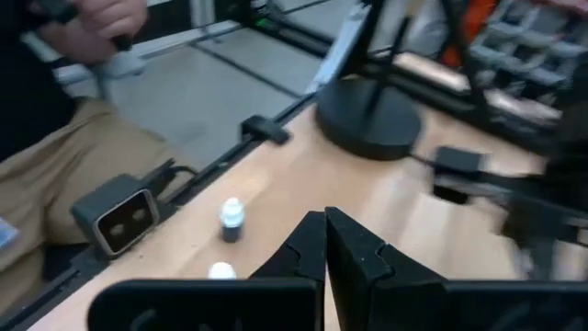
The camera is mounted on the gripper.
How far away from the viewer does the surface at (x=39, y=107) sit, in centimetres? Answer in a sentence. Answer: The surface at (x=39, y=107) appears at a camera distance of 52.4 centimetres.
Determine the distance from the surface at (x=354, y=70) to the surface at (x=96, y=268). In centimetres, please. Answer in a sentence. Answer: The segment joining the surface at (x=354, y=70) and the surface at (x=96, y=268) has a length of 42.1 centimetres.
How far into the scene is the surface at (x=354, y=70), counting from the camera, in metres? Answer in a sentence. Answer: The z-distance from the camera to the surface at (x=354, y=70) is 0.478 metres.
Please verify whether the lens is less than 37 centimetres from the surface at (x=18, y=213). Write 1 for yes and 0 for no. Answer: 0
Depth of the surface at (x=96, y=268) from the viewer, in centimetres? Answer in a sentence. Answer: The camera sees the surface at (x=96, y=268) at a depth of 22.4 centimetres.
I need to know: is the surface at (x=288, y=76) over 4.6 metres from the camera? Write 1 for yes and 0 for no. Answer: 0
